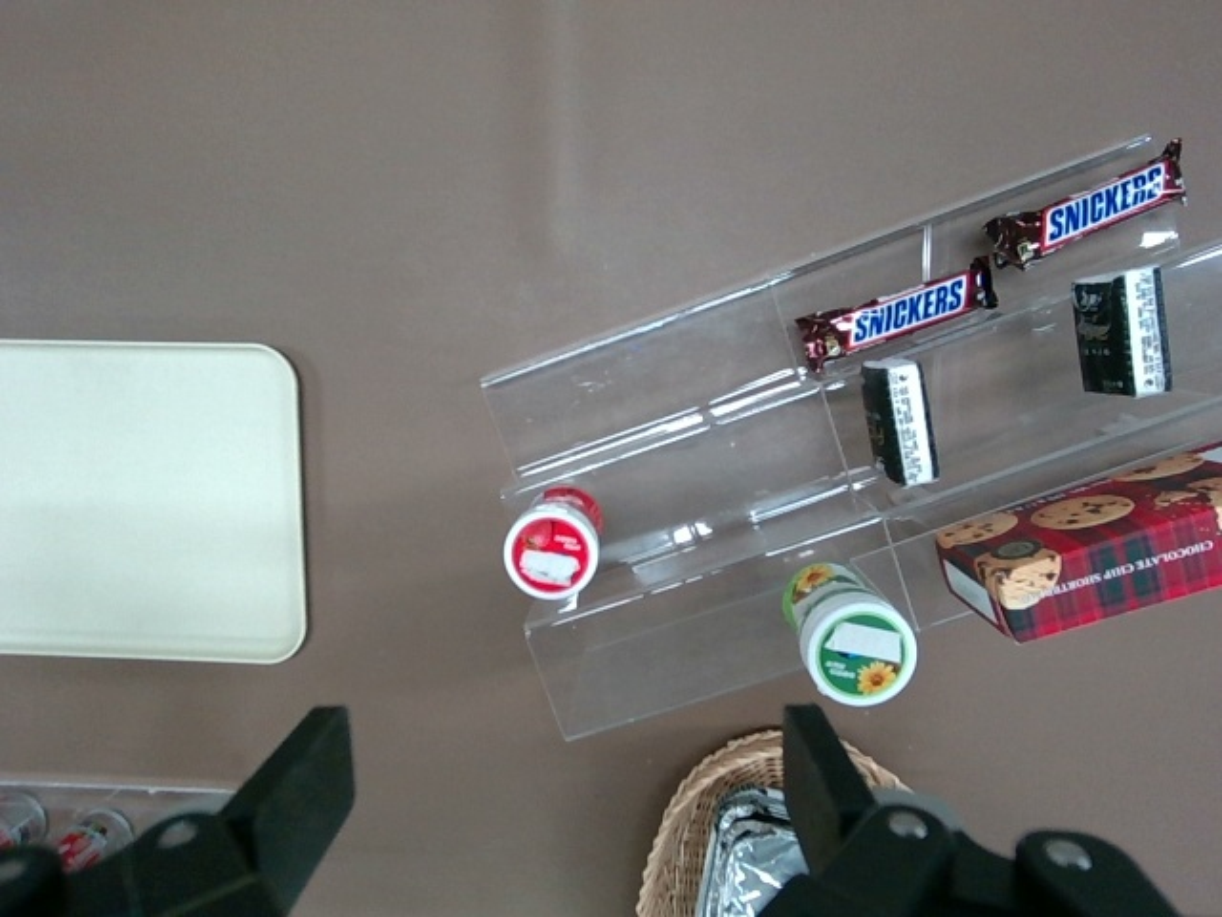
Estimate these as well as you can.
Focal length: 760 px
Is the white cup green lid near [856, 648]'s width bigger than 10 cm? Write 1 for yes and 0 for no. 0
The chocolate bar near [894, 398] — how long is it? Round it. roughly 7 cm
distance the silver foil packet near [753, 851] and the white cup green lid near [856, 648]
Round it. roughly 25 cm
